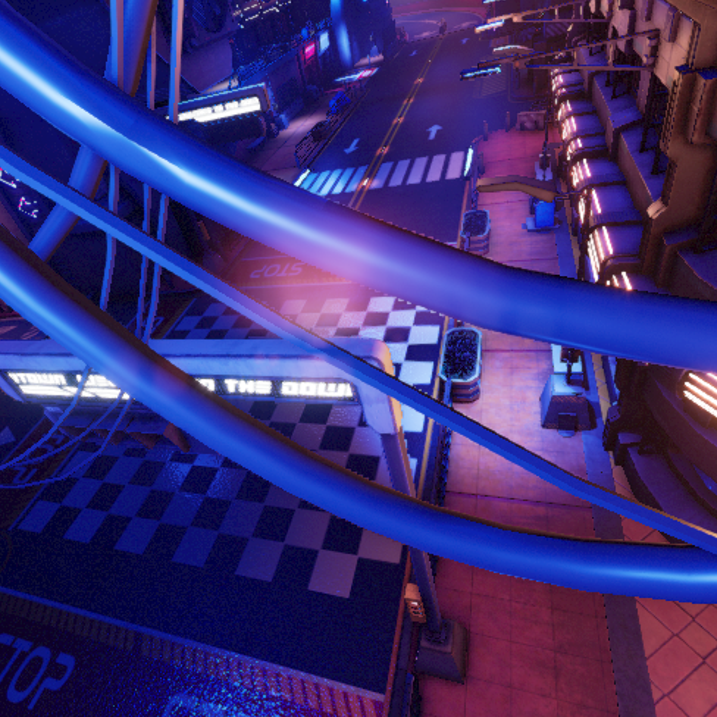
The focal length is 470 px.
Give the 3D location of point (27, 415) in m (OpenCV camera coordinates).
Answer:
(-12.56, 2.14, 16.77)

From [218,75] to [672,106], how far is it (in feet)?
62.2

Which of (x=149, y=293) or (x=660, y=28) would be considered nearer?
(x=660, y=28)

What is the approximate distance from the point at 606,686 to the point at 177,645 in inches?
316

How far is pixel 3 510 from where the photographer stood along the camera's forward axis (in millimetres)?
13418

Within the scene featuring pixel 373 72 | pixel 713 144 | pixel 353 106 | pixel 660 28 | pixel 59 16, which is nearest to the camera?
pixel 713 144

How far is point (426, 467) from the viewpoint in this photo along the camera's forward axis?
39.3 feet

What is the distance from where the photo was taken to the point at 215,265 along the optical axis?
21.8m

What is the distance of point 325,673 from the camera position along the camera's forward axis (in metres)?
8.95

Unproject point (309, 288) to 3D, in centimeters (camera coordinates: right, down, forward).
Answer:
(-215, -295, 1961)

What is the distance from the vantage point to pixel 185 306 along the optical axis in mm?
20599

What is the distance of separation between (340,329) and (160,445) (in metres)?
11.4

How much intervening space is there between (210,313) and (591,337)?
19.7 meters

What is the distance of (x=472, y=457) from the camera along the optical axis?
1175cm

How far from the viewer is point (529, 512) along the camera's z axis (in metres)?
10.5

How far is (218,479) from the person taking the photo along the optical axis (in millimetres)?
12866

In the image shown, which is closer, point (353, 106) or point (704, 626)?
point (704, 626)

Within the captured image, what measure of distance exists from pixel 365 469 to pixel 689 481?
6679mm

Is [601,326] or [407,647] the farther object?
[407,647]

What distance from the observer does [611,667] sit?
27.0ft

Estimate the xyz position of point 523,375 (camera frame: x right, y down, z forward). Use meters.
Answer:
(4.50, 0.45, 13.47)

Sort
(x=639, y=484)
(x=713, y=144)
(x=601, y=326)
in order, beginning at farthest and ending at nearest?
(x=639, y=484) → (x=713, y=144) → (x=601, y=326)

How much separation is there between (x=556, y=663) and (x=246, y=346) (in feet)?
26.0
